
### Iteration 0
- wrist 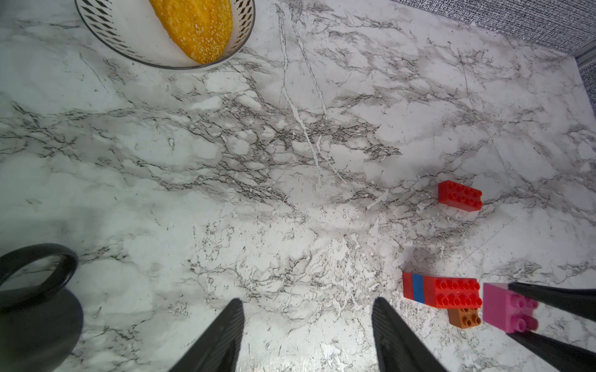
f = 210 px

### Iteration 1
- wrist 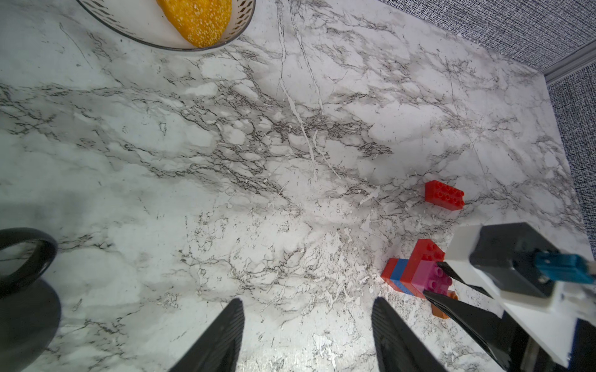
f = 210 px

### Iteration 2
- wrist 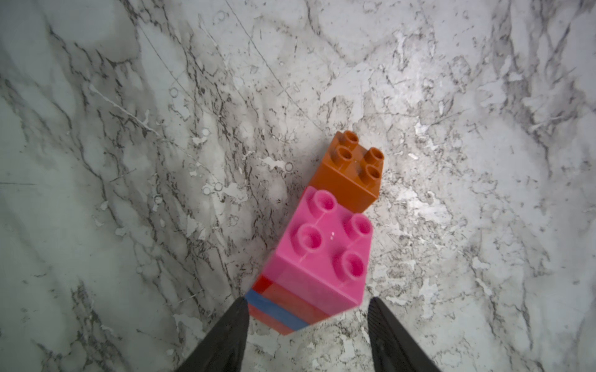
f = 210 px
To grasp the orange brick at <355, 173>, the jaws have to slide right.
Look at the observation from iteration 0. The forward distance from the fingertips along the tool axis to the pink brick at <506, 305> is 4.3 cm.
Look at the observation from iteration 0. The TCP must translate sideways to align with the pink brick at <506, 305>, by 15.6 cm to the right.
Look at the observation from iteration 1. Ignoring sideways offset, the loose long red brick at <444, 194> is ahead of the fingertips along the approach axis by 23.8 cm.
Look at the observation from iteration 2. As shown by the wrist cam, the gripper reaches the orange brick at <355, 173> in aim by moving up.
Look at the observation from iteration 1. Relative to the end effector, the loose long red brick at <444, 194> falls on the right.
